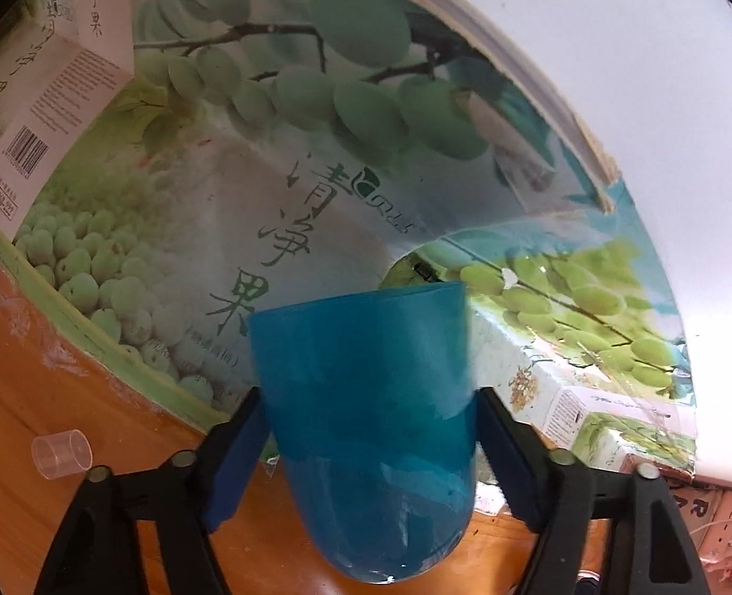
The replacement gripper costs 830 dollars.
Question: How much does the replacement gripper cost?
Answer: 830 dollars

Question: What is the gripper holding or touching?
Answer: The gripper is holding a blue cup.

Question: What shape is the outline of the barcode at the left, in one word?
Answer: rectangle

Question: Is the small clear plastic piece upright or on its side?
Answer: on its side

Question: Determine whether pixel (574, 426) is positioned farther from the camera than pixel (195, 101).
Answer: yes

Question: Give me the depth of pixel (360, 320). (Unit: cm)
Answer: Seen from the camera, pixel (360, 320) lies at a depth of 7.1 centimeters.

